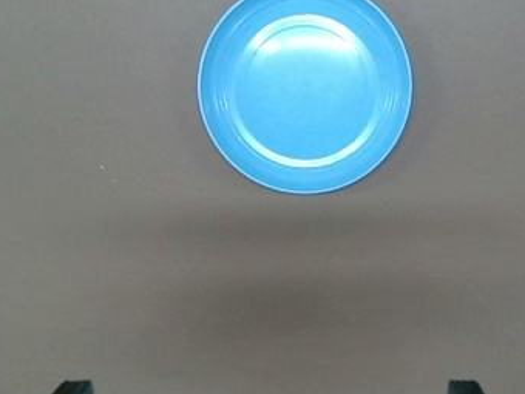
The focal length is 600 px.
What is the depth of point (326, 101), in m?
0.569
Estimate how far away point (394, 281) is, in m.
0.602
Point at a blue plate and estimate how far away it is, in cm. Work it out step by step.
Pixel: (303, 67)
Opposite edges: (198, 86), (411, 86)
Size in pixels = 411 - 198 = 213 px
True size ≈ 19.7 cm
Depth = focal length · true size / size in pixels = 600 · 19.7 / 213 = 55.5 cm
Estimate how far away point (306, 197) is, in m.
0.590
